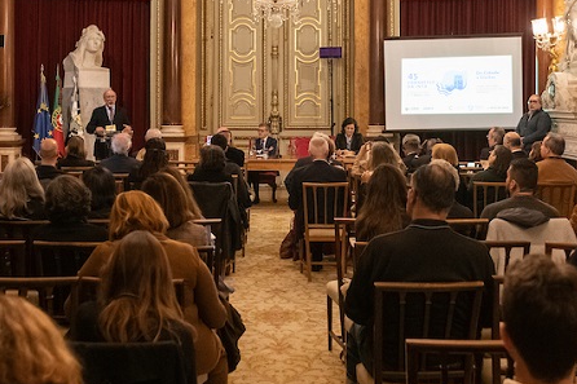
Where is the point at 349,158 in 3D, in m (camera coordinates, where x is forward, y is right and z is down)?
(10.84, 0.68, -0.37)

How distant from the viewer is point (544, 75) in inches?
528

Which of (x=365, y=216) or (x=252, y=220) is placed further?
(x=252, y=220)

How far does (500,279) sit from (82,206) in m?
2.01

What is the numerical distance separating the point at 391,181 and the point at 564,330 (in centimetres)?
334

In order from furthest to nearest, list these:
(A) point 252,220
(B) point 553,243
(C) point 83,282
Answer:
(A) point 252,220 → (B) point 553,243 → (C) point 83,282

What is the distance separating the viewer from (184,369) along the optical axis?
2.62 meters

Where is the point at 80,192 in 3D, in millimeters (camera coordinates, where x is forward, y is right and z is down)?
(4528, -966, 0)

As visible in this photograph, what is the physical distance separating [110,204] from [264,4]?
811cm

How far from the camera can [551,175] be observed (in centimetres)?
710

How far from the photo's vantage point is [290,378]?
511 cm

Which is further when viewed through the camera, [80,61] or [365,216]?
[80,61]

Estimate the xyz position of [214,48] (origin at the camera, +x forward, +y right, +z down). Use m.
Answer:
(14.81, -1.13, -2.18)

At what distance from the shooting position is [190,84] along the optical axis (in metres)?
14.4

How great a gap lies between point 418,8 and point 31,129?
5.93 metres

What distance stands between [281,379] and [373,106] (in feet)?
31.6

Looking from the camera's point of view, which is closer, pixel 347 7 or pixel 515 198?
pixel 515 198

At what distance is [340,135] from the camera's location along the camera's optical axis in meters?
13.3

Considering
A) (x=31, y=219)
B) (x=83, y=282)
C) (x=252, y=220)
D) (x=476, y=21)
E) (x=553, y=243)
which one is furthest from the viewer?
(x=476, y=21)

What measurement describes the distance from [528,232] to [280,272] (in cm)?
385

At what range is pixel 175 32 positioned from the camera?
14205 millimetres

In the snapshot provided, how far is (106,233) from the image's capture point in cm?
456

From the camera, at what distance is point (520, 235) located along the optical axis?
4.70 meters
